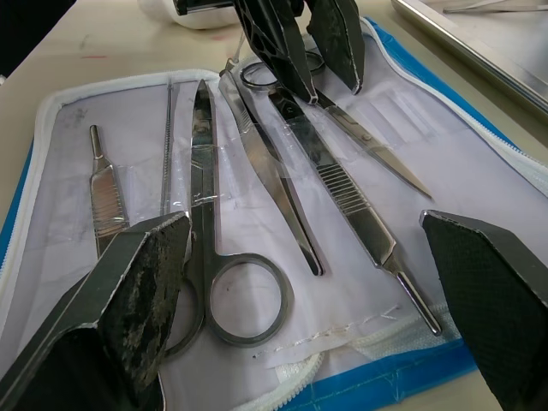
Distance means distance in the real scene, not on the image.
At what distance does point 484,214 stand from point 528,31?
17.2 centimetres

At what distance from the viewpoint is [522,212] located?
10.2cm

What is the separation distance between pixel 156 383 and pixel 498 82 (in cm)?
18.4

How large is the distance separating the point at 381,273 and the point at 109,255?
0.069m

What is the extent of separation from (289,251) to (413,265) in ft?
0.116

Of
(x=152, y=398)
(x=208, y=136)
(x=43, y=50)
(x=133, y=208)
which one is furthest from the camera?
(x=43, y=50)

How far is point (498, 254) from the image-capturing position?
0.217 ft

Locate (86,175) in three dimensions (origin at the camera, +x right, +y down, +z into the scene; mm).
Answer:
(-71, -11, 126)

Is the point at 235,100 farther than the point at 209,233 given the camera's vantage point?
Yes

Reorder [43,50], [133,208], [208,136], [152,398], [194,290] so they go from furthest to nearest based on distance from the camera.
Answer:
[43,50] > [208,136] > [133,208] > [194,290] > [152,398]

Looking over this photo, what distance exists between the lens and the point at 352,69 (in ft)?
0.484

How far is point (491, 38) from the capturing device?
0.198 metres

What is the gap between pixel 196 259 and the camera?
0.329 feet

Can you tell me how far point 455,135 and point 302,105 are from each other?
62 mm

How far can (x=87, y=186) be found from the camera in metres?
0.122

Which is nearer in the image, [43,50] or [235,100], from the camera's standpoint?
[235,100]

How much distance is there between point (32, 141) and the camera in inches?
5.69

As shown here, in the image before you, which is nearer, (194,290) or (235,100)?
(194,290)

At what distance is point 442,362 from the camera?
8.0 cm

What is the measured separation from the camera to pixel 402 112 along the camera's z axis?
0.464 ft

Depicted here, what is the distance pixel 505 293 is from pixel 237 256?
6.5cm

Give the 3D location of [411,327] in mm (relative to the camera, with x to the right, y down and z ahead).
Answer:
(34, 31, 84)

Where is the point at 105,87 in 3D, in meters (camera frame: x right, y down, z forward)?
(-0.084, -0.057, 0.165)
